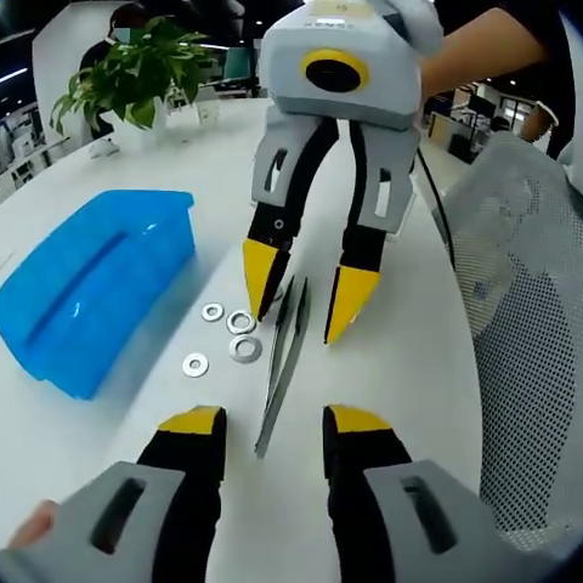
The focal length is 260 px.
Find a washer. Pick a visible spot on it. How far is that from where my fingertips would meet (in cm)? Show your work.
Where the fingertips would meet: pixel (279, 412), depth ~ 11.6 cm
Washer: pixel (244, 339), depth ~ 15.6 cm
Forward = object depth - fingertip depth = 15.6 - 11.6 = 4.0 cm
Right of the fingertips ~ -2.0 cm
Down from the fingertips ~ -3.0 cm
Distance = sqrt(forward**2 + right**2 + down**2) = sqrt(4.0**2 + (-2.0)**2 + (-3.0)**2) = 5.4 cm
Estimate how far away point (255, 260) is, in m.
0.144
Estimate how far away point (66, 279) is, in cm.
18.3
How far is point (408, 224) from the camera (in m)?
0.254
